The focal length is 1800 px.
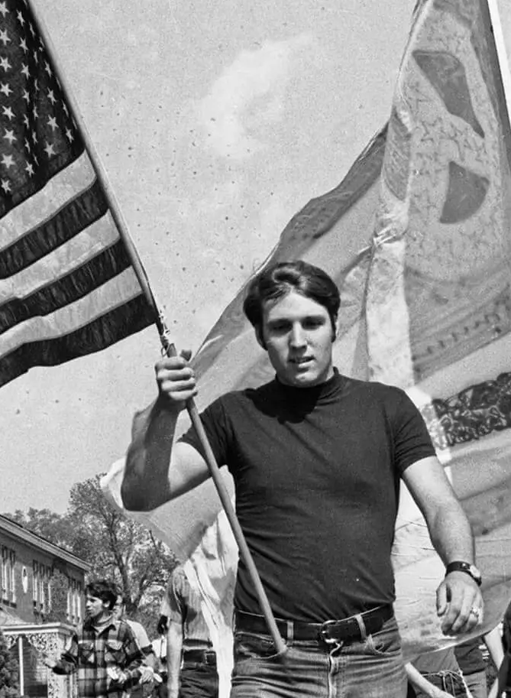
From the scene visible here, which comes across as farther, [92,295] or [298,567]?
[92,295]

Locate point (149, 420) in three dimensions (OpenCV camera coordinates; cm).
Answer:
(-29, 20, 491)

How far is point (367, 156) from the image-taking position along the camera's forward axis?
27.2 feet

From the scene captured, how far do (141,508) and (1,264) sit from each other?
4.35ft

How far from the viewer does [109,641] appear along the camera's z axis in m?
14.9

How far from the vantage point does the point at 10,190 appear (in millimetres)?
5878

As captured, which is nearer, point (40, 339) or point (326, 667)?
point (326, 667)

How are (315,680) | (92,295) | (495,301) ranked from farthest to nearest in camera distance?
(495,301) > (92,295) > (315,680)

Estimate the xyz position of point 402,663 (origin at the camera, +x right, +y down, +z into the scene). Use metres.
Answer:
(0.41, 0.88, 4.98)

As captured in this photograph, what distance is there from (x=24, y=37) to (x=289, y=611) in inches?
80.1

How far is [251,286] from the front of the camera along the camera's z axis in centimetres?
516

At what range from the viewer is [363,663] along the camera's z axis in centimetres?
485

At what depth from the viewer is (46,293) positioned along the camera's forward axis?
19.5 ft

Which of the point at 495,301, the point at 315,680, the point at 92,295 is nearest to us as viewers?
the point at 315,680

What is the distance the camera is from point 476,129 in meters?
7.10

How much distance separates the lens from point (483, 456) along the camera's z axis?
7107 millimetres

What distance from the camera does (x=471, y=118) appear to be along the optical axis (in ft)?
23.2

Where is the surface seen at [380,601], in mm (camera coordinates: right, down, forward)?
(342, 690, 4901)

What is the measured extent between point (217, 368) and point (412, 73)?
5.77 feet

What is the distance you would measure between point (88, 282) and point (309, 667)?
5.23 ft

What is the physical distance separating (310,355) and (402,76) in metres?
2.67

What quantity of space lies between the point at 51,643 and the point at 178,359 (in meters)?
64.6

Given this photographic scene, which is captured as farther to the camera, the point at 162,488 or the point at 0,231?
the point at 0,231
